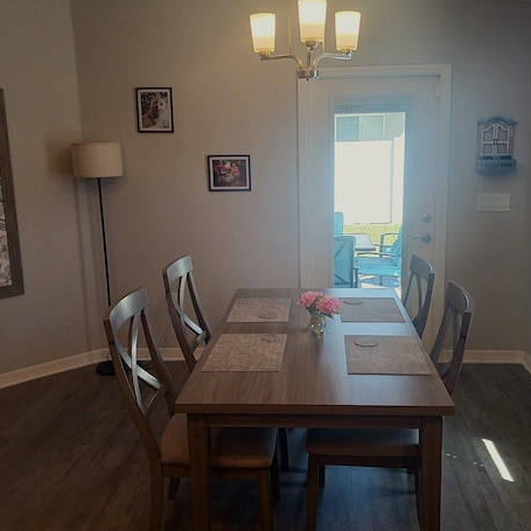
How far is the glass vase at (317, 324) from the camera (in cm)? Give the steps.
Edges: (318, 313), (318, 336)
Physical size ≈ 10.1 cm
Size in pixels = 336 - 313 = 23 px
Focal length ≈ 520 px
Depth = focal length · physical size / size in pixels = 520 · 10.1 / 23 = 228.3 cm
